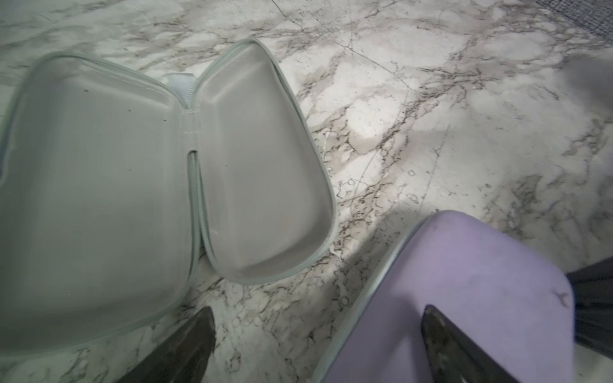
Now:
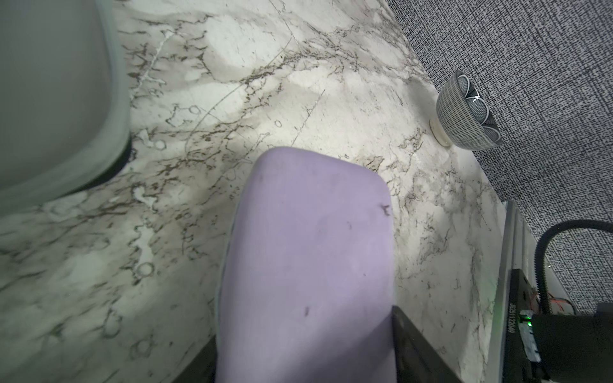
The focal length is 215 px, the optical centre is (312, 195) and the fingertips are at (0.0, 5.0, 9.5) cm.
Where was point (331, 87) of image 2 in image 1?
[456, 118]
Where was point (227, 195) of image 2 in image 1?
[383, 243]
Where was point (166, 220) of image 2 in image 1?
[349, 265]
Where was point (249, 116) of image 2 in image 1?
[387, 174]
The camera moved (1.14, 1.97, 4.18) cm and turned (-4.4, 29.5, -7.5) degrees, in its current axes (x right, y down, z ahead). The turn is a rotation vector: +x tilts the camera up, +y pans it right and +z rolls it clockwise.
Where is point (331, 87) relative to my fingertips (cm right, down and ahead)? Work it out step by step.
In image 1: (456, 118)
Lens distortion: small
Corrected for the turn = (456, 118) rotated by (4.4, -29.5, 7.5) degrees = (338, 124)
Parallax in y = 124 - 87 = 37 px
Pixels from centre = 124 - 195 = -71 px
Depth = (focal length · move down - pixels from centre · move ahead) / parallax = (215 · 1.97 - (-71) · 4.18) / 37 = (423.55 - (-296.78)) / 37 = 720.33 / 37 = 19.5 cm
Right of the camera ≈ 1.7 cm
Down from the camera ≈ -9.2 cm
Offset = (right, down, depth) - fingertips = (1.7, -9.2, 19.5) - (0.0, 5.0, 9.5) = (1.7, -14.2, 10.0) cm
Is that point where the fingertips would close? no
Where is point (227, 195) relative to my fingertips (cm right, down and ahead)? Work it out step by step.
In image 1: (383, 243)
Lens distortion: small
Corrected for the turn = (383, 243) rotated by (4.4, -29.5, 7.5) degrees = (264, 226)
Parallax in x = 264 - 227 = 37 px
Pixels from centre = 264 - 312 = -48 px
Depth = (focal length · move right - pixels from centre · move ahead) / parallax = (215 · 1.14 - (-48) · 4.18) / 37 = (245.1 - (-200.64)) / 37 = 445.74 / 37 = 12.0 cm
Right of the camera = (x - centre x) · depth / focal length = (227 - 312) · 12.0 / 215 = -4.7 cm
Down from the camera = (y - centre y) · depth / focal length = (195 - 195) · 12.0 / 215 = 0.0 cm
Offset = (right, down, depth) - fingertips = (-4.7, 0.0, 12.0) - (0.0, 5.0, 9.5) = (-4.7, -5.0, 2.5) cm
Is that point where the fingertips would close? no
